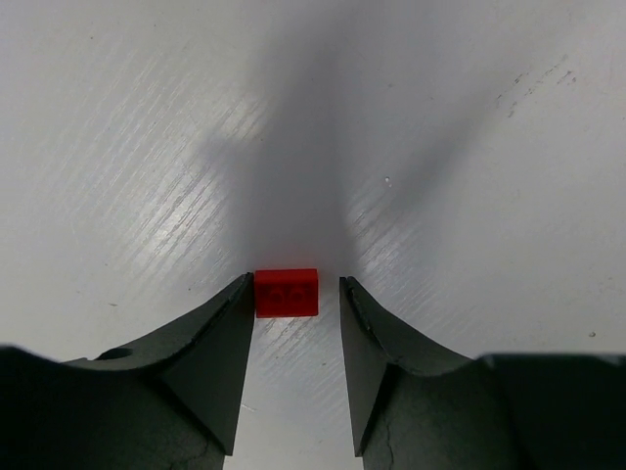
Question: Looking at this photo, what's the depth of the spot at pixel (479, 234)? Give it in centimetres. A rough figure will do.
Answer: roughly 15 cm

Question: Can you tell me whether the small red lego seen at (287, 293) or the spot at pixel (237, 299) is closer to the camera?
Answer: the spot at pixel (237, 299)

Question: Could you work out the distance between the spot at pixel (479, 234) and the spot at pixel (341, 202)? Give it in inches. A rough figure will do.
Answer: roughly 2 in

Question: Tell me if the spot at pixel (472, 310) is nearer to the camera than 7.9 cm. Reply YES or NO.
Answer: NO

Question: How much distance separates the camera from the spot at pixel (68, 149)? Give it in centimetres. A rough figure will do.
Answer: roughly 13 cm

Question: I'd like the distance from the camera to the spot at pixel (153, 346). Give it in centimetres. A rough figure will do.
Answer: roughly 8 cm

